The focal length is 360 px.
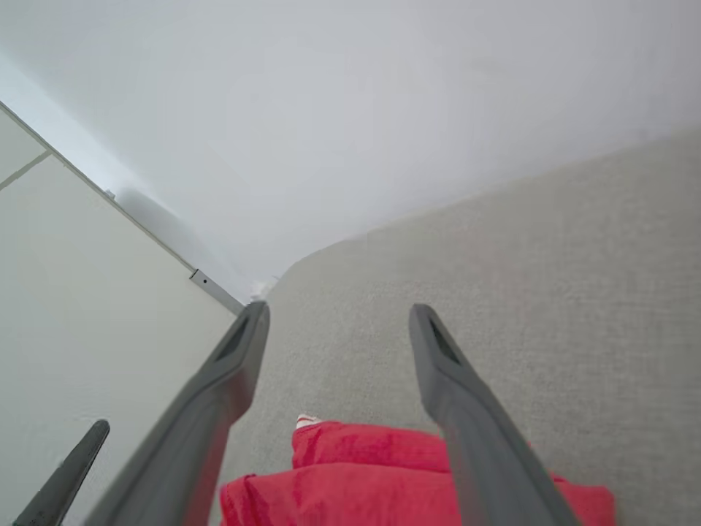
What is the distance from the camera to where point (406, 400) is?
25.8cm

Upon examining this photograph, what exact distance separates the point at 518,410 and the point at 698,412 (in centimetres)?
8.0

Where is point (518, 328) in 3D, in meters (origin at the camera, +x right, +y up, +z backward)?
(0.114, -0.045, -0.247)

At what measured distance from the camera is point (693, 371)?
0.171 metres

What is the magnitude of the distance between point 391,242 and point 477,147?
0.249 meters

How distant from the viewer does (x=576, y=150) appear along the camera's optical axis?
512 mm

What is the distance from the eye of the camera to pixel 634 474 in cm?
15.8

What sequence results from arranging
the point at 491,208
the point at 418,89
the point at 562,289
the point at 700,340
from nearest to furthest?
the point at 700,340 < the point at 562,289 < the point at 491,208 < the point at 418,89

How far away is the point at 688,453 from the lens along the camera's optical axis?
0.151 meters

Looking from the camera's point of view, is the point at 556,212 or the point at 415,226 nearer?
the point at 556,212

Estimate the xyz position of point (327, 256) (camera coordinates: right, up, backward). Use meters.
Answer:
(-0.035, 0.009, -0.561)

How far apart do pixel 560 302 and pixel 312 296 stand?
1.031 feet

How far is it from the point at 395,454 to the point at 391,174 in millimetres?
555

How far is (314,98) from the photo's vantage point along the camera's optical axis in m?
0.591

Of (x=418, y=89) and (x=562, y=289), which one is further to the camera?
(x=418, y=89)

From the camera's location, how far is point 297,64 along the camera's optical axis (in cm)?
60.7

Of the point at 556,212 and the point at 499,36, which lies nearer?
the point at 556,212

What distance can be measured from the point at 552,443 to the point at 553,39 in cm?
46.0

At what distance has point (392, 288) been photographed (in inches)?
14.69

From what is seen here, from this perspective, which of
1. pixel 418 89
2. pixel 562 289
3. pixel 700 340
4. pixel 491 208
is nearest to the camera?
pixel 700 340

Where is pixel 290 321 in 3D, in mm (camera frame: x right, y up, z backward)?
(-78, -77, -476)

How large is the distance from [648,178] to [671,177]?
0.015 m

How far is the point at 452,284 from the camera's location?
32.1 cm
